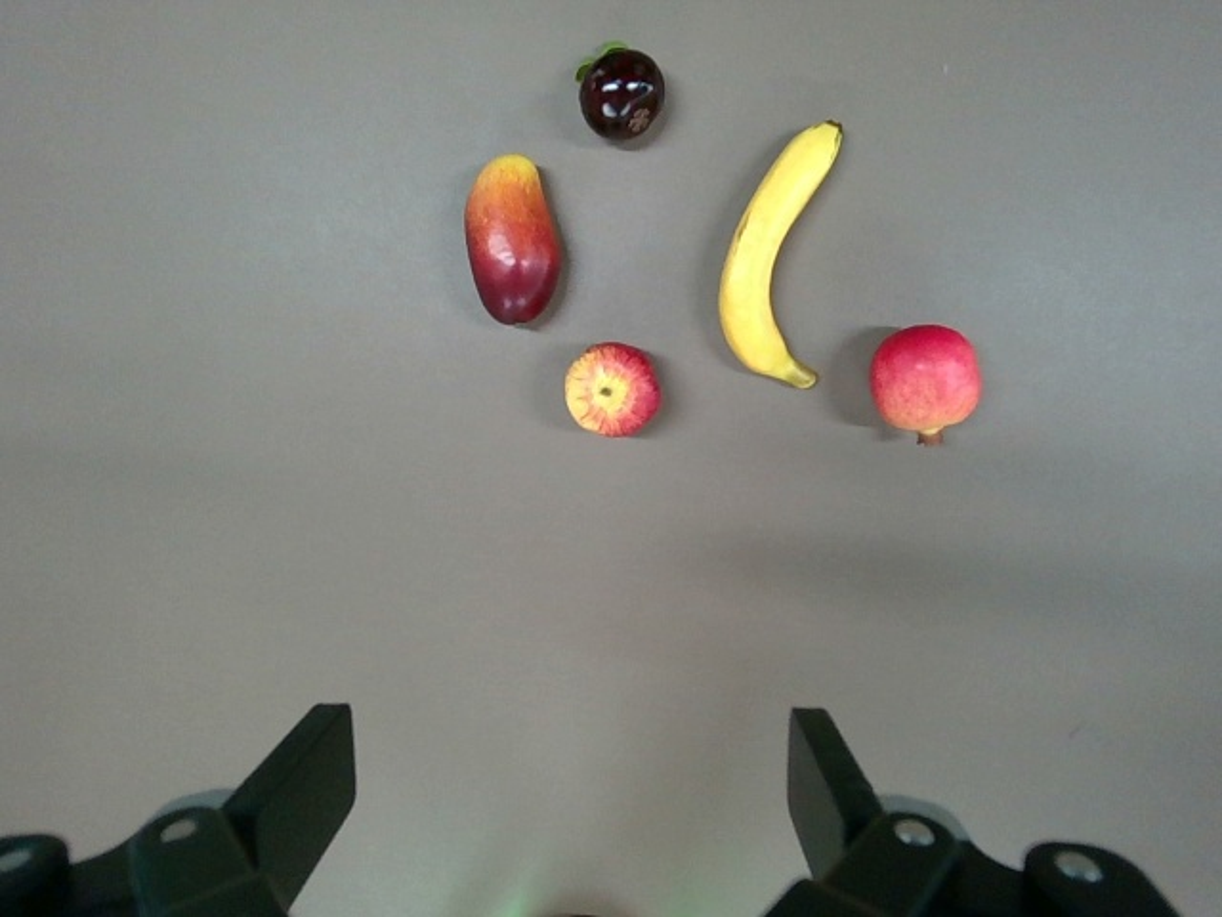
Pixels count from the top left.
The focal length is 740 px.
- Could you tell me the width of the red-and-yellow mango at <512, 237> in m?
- 0.067m
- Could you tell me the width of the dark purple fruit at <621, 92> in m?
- 0.059m
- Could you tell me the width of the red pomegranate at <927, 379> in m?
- 0.079m
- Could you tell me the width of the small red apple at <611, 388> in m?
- 0.069m
